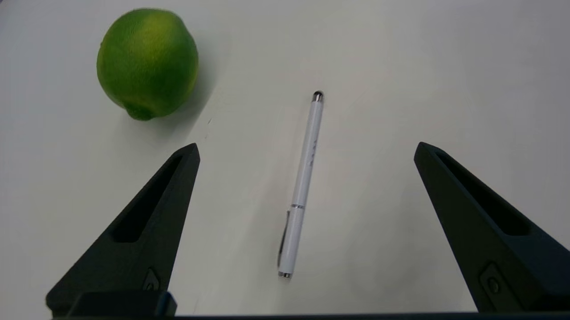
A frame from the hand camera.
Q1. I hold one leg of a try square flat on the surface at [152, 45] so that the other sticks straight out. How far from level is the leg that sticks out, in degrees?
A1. 60 deg

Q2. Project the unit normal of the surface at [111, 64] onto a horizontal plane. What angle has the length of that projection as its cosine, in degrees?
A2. 66 deg

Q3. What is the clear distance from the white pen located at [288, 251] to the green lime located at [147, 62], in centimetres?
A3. 9 centimeters

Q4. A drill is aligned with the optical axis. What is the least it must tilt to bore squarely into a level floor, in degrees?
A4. 19 deg

